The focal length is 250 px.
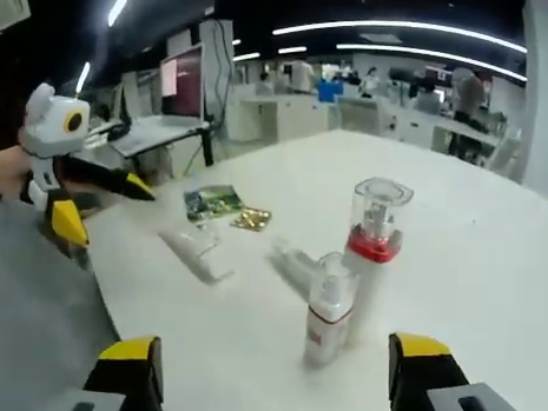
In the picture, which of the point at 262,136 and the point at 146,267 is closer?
the point at 146,267

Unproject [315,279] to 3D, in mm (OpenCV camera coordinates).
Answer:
(30, 53, 172)

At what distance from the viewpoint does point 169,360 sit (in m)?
0.21

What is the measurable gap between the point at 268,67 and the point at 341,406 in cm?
564.1

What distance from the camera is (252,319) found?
26.5cm

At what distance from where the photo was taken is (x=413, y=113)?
94.45 inches

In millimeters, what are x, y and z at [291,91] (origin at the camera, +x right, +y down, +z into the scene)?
(369, -2446, 4931)

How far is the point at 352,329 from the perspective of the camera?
8.35 inches

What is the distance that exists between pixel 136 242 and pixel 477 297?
0.58 meters

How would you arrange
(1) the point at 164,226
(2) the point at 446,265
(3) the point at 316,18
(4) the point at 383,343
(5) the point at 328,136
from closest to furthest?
(4) the point at 383,343 → (2) the point at 446,265 → (1) the point at 164,226 → (5) the point at 328,136 → (3) the point at 316,18

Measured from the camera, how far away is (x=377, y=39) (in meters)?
4.20

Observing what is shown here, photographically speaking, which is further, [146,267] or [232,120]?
[232,120]

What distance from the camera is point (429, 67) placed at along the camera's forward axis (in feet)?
12.31

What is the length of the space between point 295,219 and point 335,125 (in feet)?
7.59

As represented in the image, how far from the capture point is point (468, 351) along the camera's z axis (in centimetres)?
18.4

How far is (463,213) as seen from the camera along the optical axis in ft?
1.50

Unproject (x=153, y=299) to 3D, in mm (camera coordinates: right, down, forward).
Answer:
(-163, 124, 291)

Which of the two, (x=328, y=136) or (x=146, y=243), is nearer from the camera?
(x=146, y=243)

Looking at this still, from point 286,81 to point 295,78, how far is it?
19.6 centimetres

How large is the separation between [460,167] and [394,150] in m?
0.28

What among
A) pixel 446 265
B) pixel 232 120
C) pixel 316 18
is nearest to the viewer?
pixel 446 265

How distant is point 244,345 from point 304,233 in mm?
225

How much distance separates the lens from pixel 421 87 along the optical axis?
4.07 m
